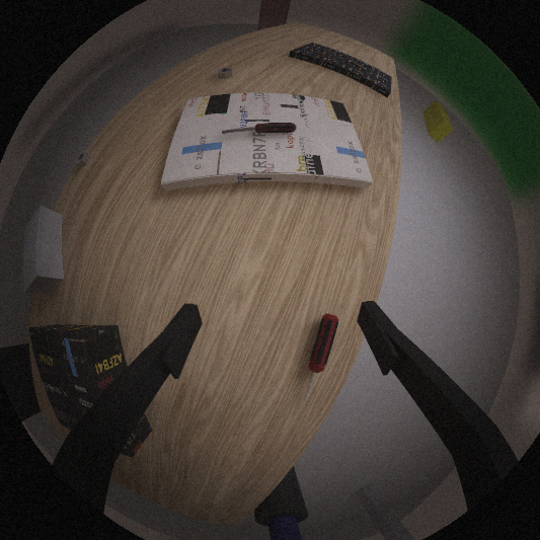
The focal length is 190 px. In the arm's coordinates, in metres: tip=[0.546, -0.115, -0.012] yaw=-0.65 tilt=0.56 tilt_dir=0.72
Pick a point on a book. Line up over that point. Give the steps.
Book: pixel (264, 154)
Where the gripper would land: (268, 303)
Error right in the image ≈ -0.005 m
Error up in the image ≈ 0.146 m
Image right, in the arm's axes = (cos(yaw), sin(yaw)) = (cos(-0.65), sin(-0.65)) = (0.796, -0.605)
Image up, in the arm's axes = (-sin(yaw), cos(yaw)) = (0.605, 0.796)
Move = error right × image right + error up × image up = -0.005 × (0.796, -0.605) + 0.146 × (0.605, 0.796) = (0.084, 0.119) m
New position = tip + move = (0.546, -0.115) + (0.084, 0.119) = (0.630, 0.004) m
Distance to move = √(0.084² + 0.119²) = 0.146 m
Lined up before moving (within 0.02 m)? 0.146 ≥ 0.02, so no
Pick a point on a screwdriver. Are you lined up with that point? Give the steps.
Screwdriver: pixel (322, 346)
Where the gripper would land: (268, 303)
Error right in the image ≈ 0.044 m
Error up in the image ≈ -0.038 m
Image right, in the arm's axes = (cos(yaw), sin(yaw)) = (cos(-0.65), sin(-0.65)) = (0.796, -0.605)
Image up, in the arm's axes = (-sin(yaw), cos(yaw)) = (0.605, 0.796)
Move = error right × image right + error up × image up = 0.044 × (0.796, -0.605) + (-0.038) × (0.605, 0.796) = (0.012, -0.057) m
New position = tip + move = (0.546, -0.115) + (0.012, -0.057) = (0.558, -0.172) m
Distance to move = √(0.012² + (-0.057)²) = 0.058 m
Lined up (within 0.02 m)? 0.058 ≥ 0.02, so no
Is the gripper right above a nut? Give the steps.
Nut: pixel (225, 75)
Where the gripper would land: (268, 303)
Error right in the image ≈ -0.080 m
Error up in the image ≈ 0.360 m
Image right, in the arm's axes = (cos(yaw), sin(yaw)) = (cos(-0.65), sin(-0.65)) = (0.796, -0.605)
Image up, in the arm's axes = (-sin(yaw), cos(yaw)) = (0.605, 0.796)
Move = error right × image right + error up × image up = -0.080 × (0.796, -0.605) + 0.360 × (0.605, 0.796) = (0.154, 0.335) m
New position = tip + move = (0.546, -0.115) + (0.154, 0.335) = (0.700, 0.220) m
Distance to move = √(0.154² + 0.335²) = 0.369 m
Lined up (within 0.02 m)? 0.369 ≥ 0.02, so no
